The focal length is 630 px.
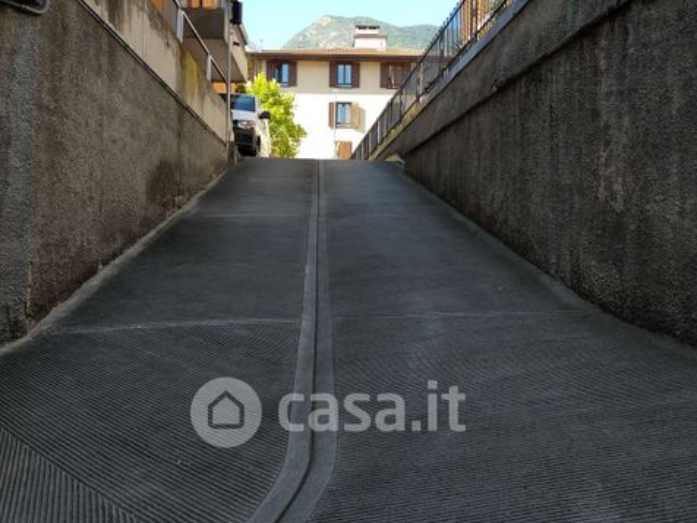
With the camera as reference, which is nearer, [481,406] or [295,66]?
[481,406]

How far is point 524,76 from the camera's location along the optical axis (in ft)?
21.0

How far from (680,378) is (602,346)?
648mm

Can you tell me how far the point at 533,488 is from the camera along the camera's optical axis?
2.58m

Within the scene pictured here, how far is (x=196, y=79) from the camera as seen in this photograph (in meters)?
10.0

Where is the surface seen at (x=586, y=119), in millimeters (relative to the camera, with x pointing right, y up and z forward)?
(1899, 1139, 5023)

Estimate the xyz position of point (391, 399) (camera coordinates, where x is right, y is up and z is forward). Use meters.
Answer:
(0.24, -0.77, 3.59)

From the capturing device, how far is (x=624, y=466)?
2.65 meters

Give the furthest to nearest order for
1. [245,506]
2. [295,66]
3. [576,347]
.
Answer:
[295,66] > [576,347] > [245,506]

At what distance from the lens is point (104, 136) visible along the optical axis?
5.76 meters

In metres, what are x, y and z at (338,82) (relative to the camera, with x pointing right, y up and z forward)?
(-0.66, 12.24, 42.35)

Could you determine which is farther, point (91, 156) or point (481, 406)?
point (91, 156)

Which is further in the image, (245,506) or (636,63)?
(636,63)

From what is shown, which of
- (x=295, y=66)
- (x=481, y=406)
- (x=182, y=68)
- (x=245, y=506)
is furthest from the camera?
(x=295, y=66)

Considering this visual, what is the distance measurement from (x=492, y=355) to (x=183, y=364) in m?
1.96

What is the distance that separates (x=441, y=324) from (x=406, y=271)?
5.22ft

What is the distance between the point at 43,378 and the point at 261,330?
1521 mm

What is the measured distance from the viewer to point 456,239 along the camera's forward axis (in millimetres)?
7436

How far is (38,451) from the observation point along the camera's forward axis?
299 centimetres

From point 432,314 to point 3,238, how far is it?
313cm

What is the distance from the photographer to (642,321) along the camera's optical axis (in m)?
4.27

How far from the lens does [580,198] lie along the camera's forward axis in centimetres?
512

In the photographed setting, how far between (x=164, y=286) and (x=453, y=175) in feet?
17.4
